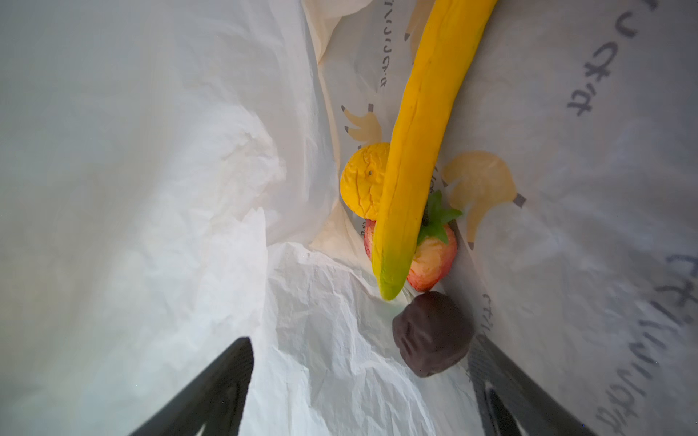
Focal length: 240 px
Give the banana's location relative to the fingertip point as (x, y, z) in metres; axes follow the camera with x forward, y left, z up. (0.062, -0.038, 0.075)
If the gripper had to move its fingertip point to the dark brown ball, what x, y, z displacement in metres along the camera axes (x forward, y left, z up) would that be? (0.091, -0.059, -0.037)
